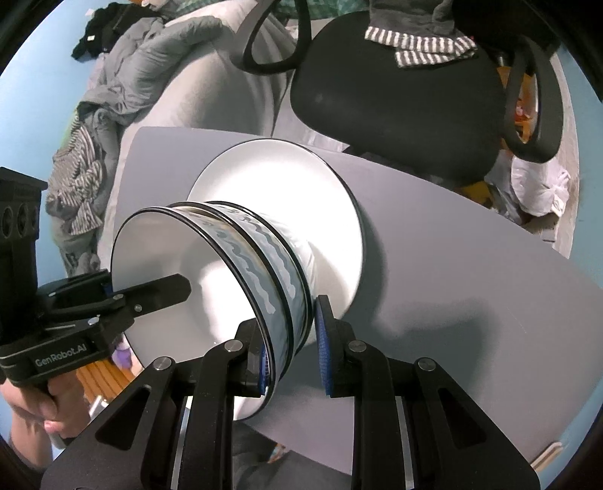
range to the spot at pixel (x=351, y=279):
0.148 m
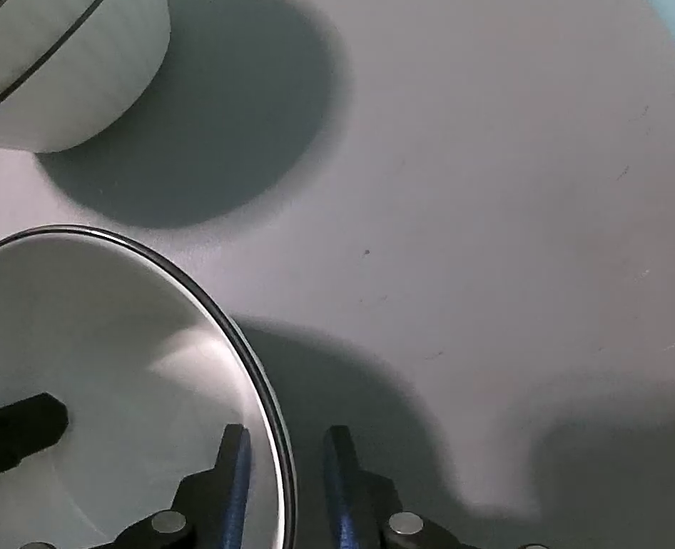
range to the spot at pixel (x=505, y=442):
0.129 m
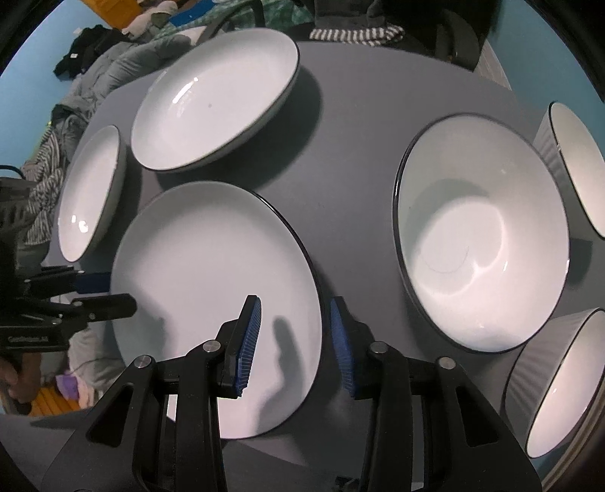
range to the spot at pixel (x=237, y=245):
0.136 m
